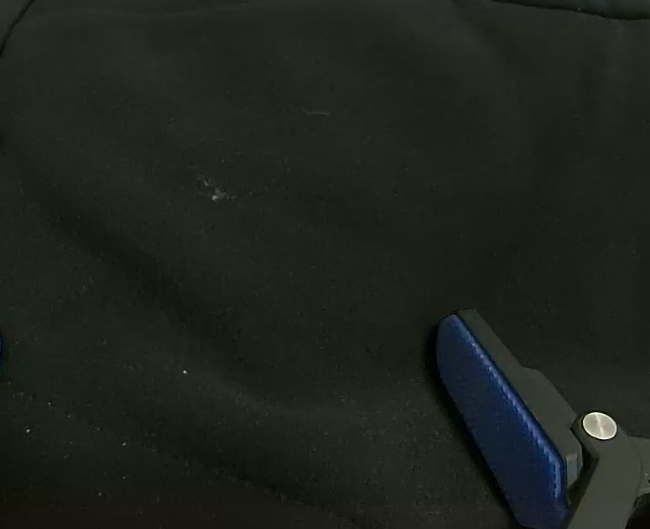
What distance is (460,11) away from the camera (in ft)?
0.437

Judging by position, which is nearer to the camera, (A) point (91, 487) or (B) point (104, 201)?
(A) point (91, 487)

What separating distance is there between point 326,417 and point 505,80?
9.2 cm

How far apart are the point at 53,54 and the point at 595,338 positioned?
0.484 feet

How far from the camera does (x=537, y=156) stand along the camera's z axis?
115mm

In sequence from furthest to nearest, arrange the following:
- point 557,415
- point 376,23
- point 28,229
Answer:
point 376,23
point 28,229
point 557,415

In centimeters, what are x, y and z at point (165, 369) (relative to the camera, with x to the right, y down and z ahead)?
(-2.8, 2.0, 9.1)

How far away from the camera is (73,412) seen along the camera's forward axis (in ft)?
0.283

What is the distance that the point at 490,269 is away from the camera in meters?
0.106

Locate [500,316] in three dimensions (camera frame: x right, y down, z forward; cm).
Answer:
(3.6, 1.2, 10.2)

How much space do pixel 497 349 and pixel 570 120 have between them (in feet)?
0.216

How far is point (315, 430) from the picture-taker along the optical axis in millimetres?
90

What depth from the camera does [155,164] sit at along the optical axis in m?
0.103

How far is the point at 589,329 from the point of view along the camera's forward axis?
0.329ft

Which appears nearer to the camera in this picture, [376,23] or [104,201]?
[104,201]

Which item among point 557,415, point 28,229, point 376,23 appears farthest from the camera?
point 376,23

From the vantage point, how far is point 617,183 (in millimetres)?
112

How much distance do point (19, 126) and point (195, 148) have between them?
0.149 feet

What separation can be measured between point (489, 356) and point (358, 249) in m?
0.034

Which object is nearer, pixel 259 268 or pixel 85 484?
pixel 85 484

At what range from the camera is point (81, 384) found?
8.8cm

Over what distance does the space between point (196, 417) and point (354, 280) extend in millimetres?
40

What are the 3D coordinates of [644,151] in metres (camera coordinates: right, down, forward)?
(0.085, -0.024, 0.114)
